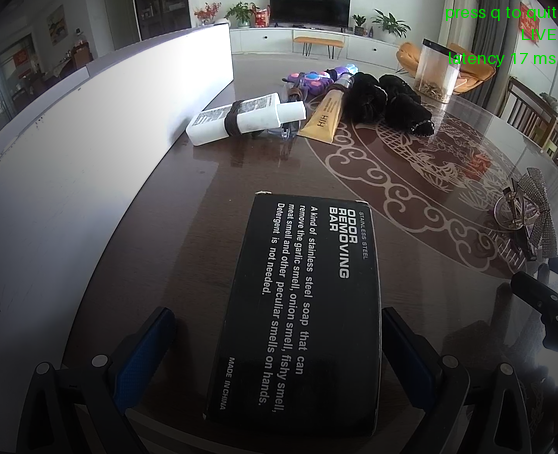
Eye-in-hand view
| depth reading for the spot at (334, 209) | 11.1 cm |
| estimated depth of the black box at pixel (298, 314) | 8.3 cm |
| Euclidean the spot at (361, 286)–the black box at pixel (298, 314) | 2.8 cm |
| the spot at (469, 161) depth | 21.7 cm |
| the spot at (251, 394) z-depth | 6.6 cm |
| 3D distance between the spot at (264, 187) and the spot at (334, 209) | 7.3 cm |
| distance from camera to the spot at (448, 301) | 11.7 cm |
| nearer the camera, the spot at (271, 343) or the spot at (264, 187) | the spot at (271, 343) |
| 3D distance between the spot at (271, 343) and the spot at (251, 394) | 2.0 cm |
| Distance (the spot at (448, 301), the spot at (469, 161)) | 20.8 cm |
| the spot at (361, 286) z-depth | 8.9 cm |
